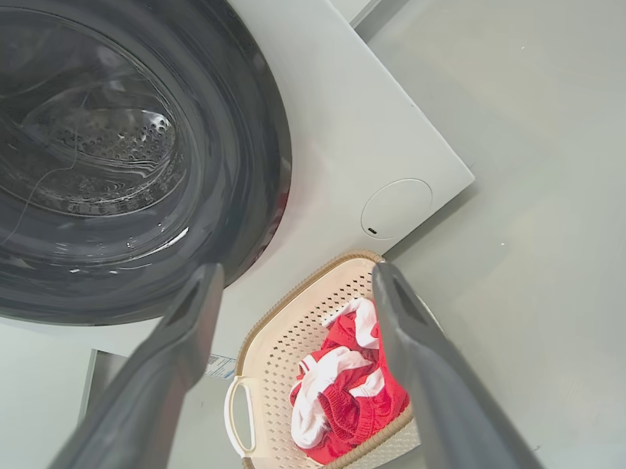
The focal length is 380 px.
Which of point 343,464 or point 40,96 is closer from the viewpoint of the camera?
point 343,464

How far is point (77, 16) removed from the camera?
334mm

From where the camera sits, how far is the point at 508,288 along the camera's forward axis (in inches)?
18.39

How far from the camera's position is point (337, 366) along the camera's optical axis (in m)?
0.481

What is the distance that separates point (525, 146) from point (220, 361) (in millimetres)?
616

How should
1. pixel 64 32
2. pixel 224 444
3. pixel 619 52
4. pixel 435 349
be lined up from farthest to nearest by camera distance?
pixel 224 444 > pixel 619 52 > pixel 64 32 > pixel 435 349

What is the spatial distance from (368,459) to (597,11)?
0.706 meters

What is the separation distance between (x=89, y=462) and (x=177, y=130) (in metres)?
0.421

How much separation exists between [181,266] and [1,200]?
228 mm

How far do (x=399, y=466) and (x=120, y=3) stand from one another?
57.3cm

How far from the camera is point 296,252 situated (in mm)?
555

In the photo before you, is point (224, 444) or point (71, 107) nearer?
point (71, 107)

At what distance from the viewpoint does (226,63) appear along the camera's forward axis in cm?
36.4

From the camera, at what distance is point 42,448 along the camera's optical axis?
38.59 inches

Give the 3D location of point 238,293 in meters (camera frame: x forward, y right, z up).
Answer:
(0.585, -0.115, -0.093)

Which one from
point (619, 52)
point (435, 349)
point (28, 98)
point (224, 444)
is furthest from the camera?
point (224, 444)

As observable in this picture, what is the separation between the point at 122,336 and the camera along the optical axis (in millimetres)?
604

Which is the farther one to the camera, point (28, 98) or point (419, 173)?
point (419, 173)

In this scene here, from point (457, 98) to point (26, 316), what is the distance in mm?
770

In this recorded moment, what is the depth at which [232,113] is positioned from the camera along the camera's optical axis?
396mm

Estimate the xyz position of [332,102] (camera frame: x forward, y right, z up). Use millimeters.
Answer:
(434, 22, 146)

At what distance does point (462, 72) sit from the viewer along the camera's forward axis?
0.729 meters

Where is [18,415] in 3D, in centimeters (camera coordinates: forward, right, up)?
(98.8, -81.9, -50.1)
